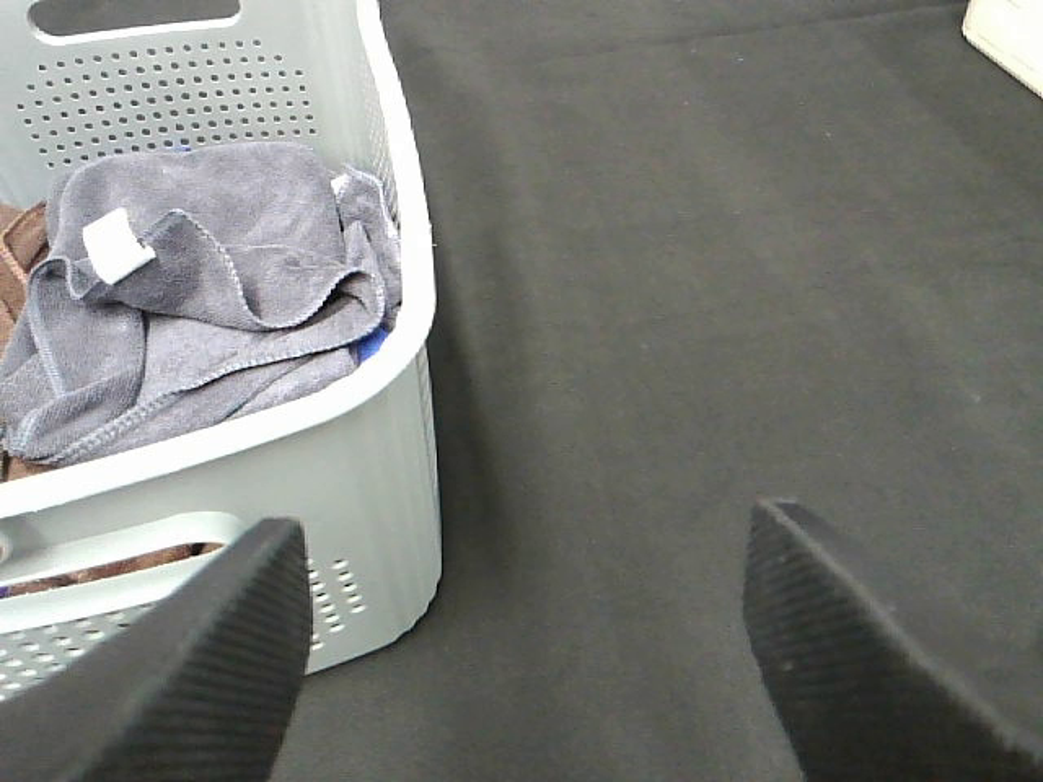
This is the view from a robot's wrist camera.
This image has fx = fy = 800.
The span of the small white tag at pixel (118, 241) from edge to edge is 1.0 inches.
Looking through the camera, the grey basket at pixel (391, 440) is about 9.9 inches away.
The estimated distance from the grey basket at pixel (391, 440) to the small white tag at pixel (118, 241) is 7.9 inches.
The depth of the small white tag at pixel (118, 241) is 14.6 inches.
